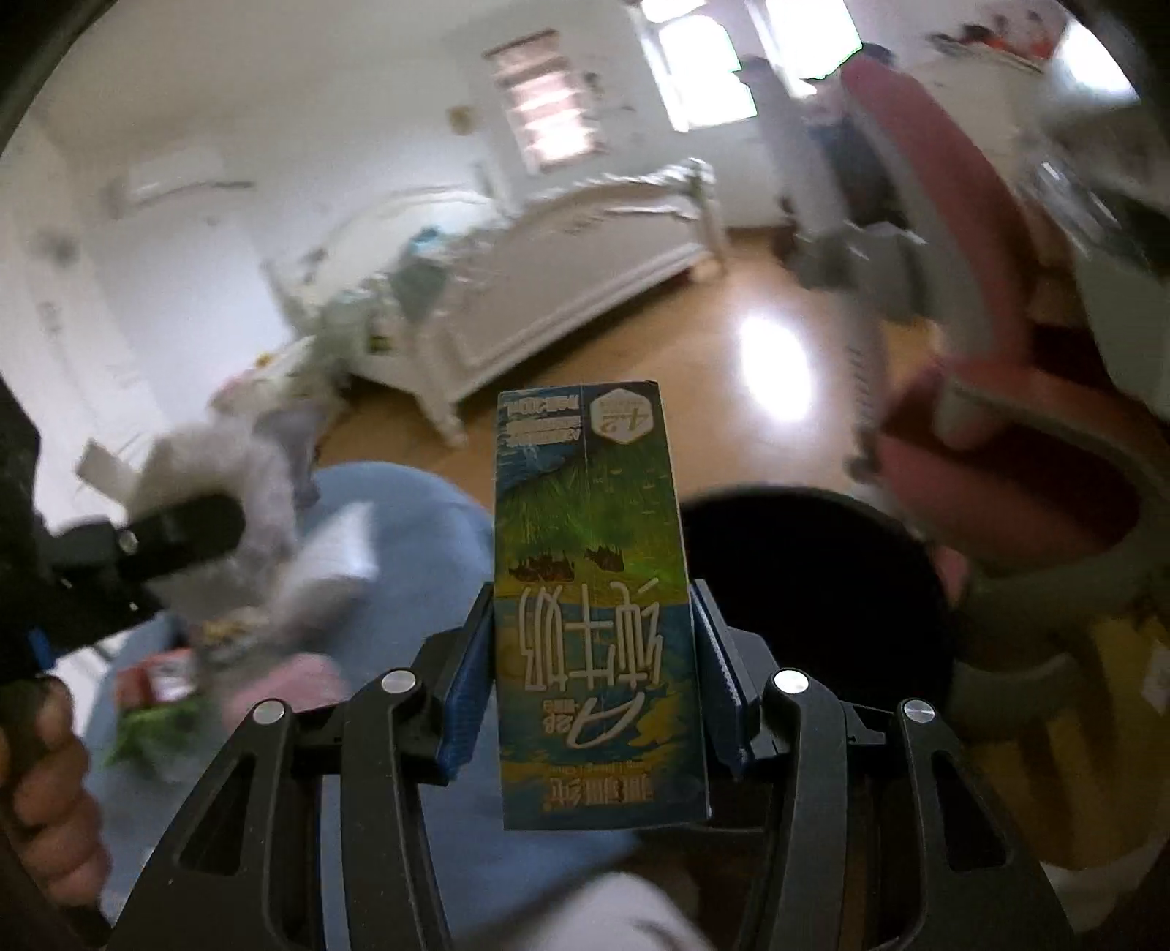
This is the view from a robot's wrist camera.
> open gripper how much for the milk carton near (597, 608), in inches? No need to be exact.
Roughly 2 in.
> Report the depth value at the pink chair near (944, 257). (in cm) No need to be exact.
Roughly 23 cm.
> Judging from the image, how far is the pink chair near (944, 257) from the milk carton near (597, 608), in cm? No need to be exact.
Roughly 36 cm.
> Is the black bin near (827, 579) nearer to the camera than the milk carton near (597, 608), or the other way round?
The milk carton.
